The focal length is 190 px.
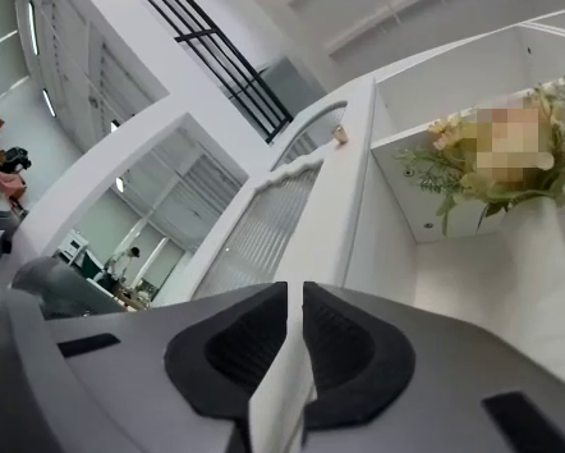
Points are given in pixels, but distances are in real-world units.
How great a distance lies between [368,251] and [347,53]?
4930mm

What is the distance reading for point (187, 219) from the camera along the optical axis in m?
4.17

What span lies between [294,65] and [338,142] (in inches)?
147.38

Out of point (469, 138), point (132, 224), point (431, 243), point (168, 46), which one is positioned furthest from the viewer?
point (132, 224)

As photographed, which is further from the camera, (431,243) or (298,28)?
(298,28)

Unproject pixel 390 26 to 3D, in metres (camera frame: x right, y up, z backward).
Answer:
(2.151, 3.889, -2.206)

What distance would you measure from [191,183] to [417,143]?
2978 millimetres

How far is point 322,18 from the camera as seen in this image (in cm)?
255.2

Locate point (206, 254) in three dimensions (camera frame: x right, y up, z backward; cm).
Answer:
(-13.5, -5.2, -34.0)

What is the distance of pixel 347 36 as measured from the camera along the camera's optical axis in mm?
2732

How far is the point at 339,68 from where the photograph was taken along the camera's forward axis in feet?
11.09

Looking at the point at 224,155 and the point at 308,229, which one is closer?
the point at 308,229

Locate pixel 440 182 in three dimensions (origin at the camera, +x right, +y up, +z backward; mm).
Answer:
(177, 43, -173)

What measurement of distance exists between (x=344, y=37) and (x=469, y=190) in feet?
16.03

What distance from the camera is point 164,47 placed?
111.3cm

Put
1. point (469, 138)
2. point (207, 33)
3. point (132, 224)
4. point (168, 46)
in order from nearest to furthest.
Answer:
point (469, 138), point (168, 46), point (207, 33), point (132, 224)

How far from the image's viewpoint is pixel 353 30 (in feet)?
8.44

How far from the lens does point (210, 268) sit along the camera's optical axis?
1.038ft

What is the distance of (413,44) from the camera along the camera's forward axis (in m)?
2.30

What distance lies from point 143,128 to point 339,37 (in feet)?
14.31

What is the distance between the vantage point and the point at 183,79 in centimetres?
126.3

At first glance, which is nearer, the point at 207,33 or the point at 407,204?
the point at 407,204

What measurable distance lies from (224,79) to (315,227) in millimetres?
2402
